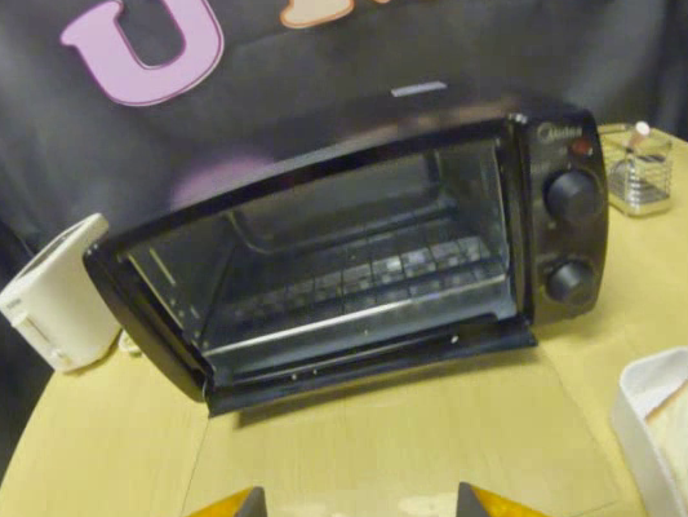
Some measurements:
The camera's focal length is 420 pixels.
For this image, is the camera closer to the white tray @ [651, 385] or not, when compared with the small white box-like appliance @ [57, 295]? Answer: Yes
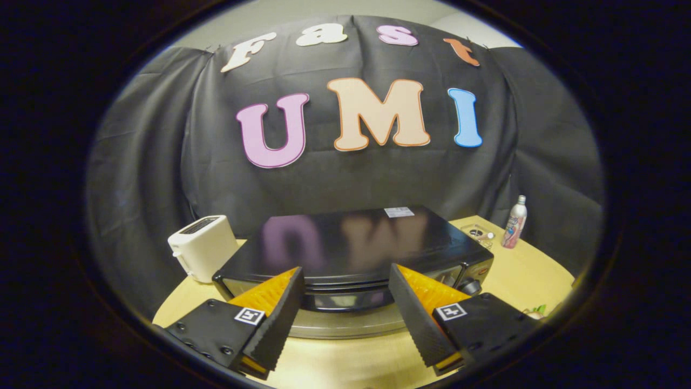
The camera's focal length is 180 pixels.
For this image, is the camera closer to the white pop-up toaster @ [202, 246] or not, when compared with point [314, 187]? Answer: Yes
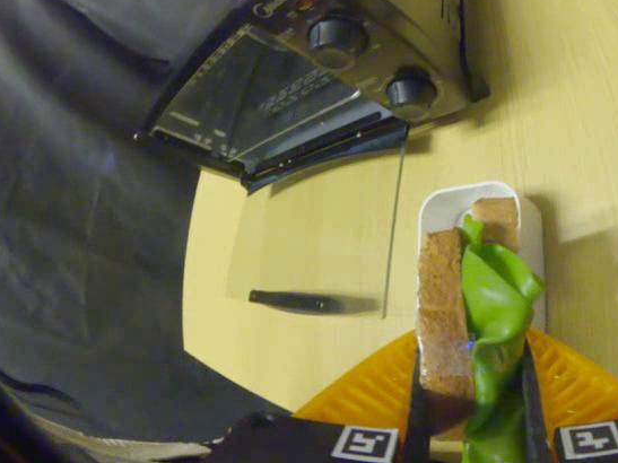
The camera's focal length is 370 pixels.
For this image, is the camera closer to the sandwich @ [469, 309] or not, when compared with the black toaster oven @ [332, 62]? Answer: Yes
